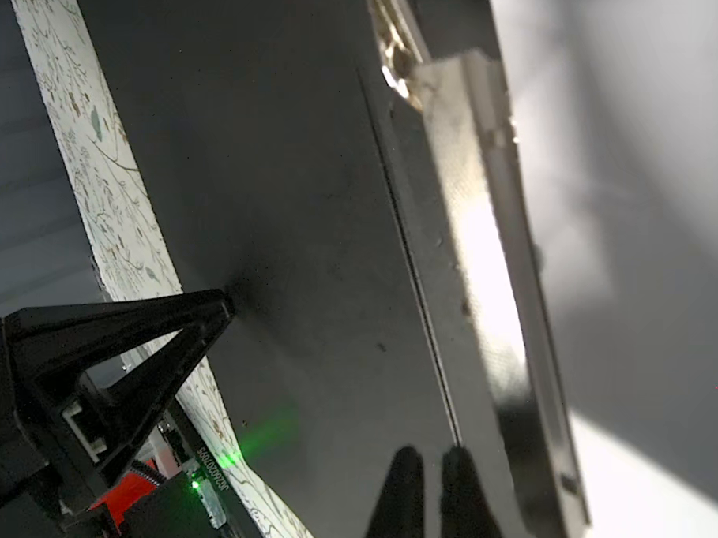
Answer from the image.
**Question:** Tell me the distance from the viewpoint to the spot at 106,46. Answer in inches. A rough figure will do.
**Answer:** 11 inches

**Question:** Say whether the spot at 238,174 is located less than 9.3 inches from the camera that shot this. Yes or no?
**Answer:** yes

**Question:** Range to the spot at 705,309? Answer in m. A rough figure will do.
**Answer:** 0.07 metres

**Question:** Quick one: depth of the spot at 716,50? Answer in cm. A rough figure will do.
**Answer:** 5 centimetres

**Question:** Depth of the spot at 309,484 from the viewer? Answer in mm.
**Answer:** 268 millimetres

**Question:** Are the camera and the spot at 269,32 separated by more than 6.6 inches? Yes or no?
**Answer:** no

